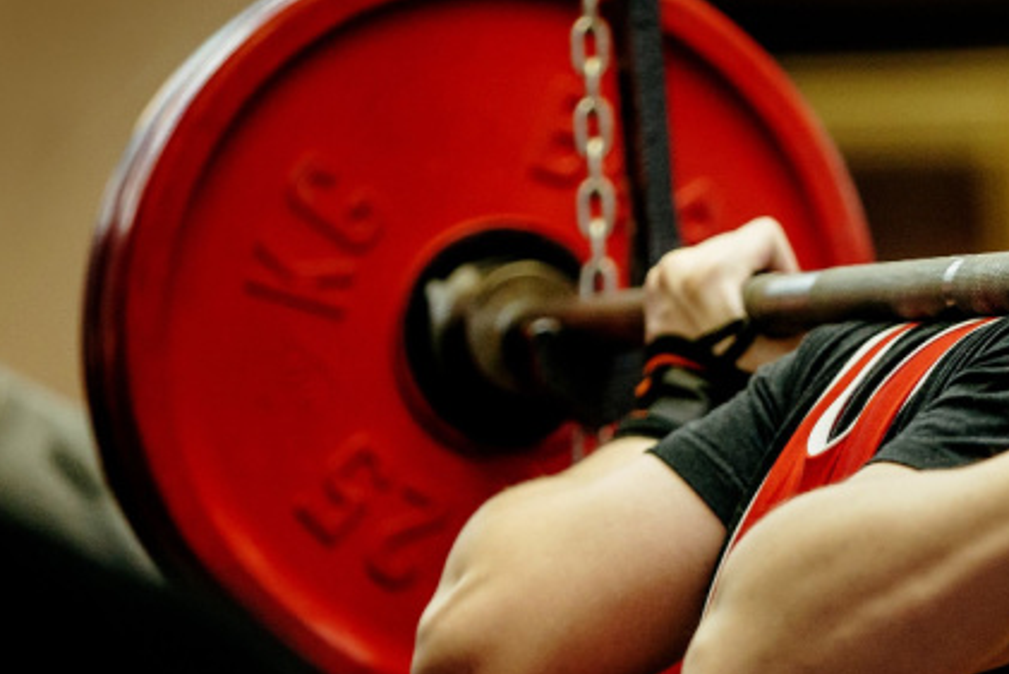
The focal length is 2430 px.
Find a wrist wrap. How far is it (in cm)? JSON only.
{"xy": [686, 380], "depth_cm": 134.3}
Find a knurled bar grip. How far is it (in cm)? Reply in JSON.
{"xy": [873, 293], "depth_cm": 122.4}
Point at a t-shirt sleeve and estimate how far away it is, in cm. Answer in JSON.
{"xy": [1007, 389], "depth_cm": 107.7}
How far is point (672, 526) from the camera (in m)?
1.227
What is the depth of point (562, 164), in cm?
160.3
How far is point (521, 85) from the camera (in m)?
1.583
